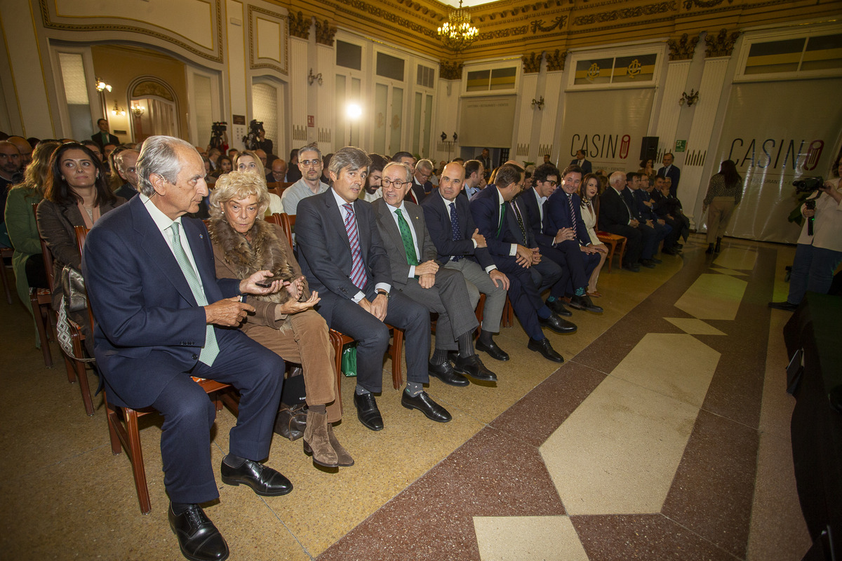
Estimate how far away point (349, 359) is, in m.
2.576
